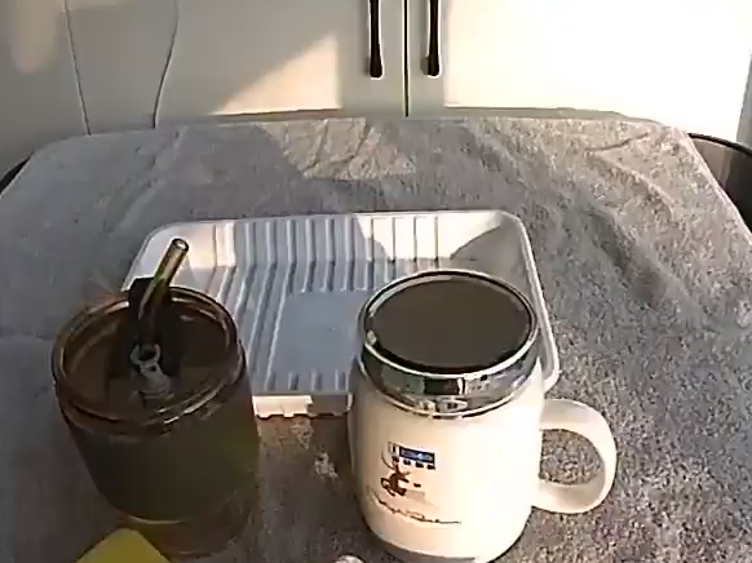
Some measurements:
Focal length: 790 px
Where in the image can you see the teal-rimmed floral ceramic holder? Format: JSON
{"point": null}
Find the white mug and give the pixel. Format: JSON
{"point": [442, 430]}
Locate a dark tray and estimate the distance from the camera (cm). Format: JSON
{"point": null, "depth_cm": null}
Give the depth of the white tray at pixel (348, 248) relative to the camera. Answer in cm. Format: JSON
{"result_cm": 56.5}
